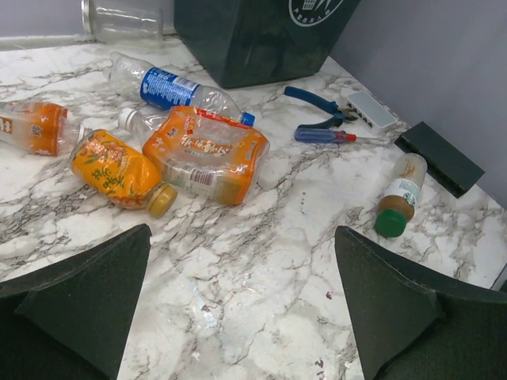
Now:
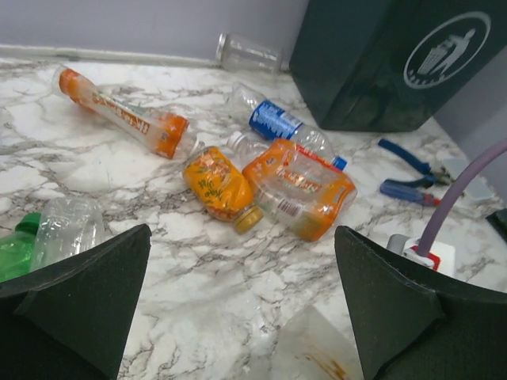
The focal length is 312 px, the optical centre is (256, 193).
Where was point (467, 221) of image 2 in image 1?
[380, 149]
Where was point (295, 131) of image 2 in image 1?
[193, 95]
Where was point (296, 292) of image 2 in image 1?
[232, 261]
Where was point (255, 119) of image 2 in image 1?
[146, 91]
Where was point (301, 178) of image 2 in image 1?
[209, 143]
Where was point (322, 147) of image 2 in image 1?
[225, 106]
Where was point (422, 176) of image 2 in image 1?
[331, 115]
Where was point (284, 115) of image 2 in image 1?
[177, 80]
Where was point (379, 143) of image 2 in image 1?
[285, 92]
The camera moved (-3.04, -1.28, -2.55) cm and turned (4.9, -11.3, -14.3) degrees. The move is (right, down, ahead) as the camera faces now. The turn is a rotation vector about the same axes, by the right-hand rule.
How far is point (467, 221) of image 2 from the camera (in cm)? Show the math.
Same point in image 1: (380, 149)
Lens distortion: small
Corrected for the turn = (380, 149) rotated by (-4.9, 11.3, 14.3) degrees = (462, 216)
Disparity in x = 462 - 467 = -5 px, too small to triangulate
Depth by eye ≈ 56.4 cm
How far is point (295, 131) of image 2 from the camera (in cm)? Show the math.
Same point in image 1: (193, 95)
Lens distortion: small
Corrected for the turn = (193, 95) rotated by (-4.9, 11.3, 14.3) degrees = (277, 120)
Disparity in x = 277 - 295 = -18 px
Pixels from centre = 277 - 256 = 21 px
Depth = (focal length * move right - pixels from centre * move ahead) / disparity = (312 * (-3.04) - 21 * (-2.55)) / (-18) = (-948.48 - (-53.55)) / (-18) = -894.93 / (-18) = 49.7 cm
